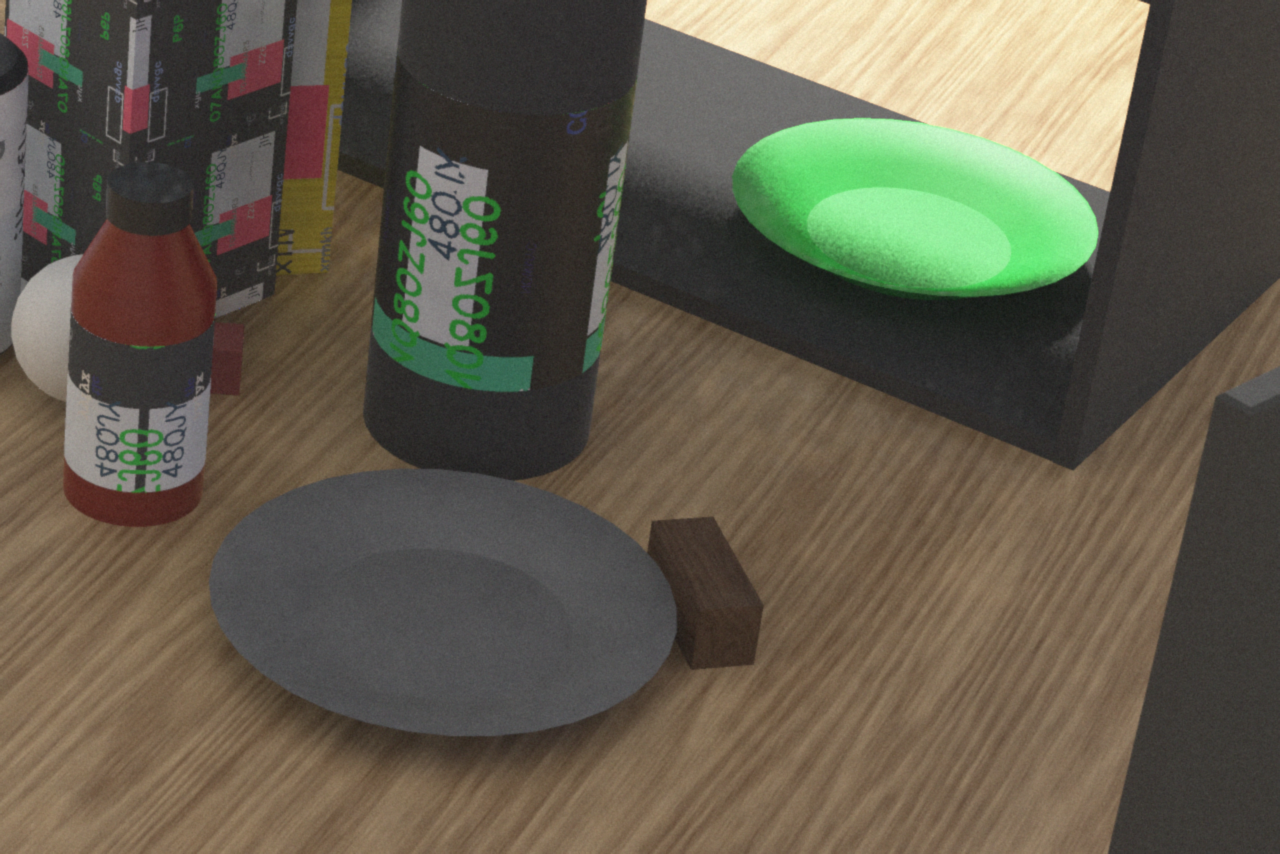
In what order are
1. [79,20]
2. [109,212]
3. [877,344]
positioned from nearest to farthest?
[109,212], [79,20], [877,344]

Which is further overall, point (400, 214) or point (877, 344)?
point (877, 344)

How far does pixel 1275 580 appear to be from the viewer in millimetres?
686

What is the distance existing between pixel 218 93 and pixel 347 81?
234 mm

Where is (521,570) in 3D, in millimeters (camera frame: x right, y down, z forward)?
(-43, 52, 1317)

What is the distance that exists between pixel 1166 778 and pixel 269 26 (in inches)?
30.68

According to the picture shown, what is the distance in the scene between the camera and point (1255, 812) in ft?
2.386

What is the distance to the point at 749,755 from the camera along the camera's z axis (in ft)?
4.085

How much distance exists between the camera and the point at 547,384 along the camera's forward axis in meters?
1.358

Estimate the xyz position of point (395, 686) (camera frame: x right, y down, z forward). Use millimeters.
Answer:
(-84, 89, 1248)

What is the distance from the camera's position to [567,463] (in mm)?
1390

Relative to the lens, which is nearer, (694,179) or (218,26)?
(218,26)

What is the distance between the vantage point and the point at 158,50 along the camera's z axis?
1.358 metres

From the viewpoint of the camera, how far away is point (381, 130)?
1.588m

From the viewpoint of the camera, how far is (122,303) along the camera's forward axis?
1272 millimetres

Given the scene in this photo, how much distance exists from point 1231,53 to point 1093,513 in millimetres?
186

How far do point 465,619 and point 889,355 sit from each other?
0.265 meters
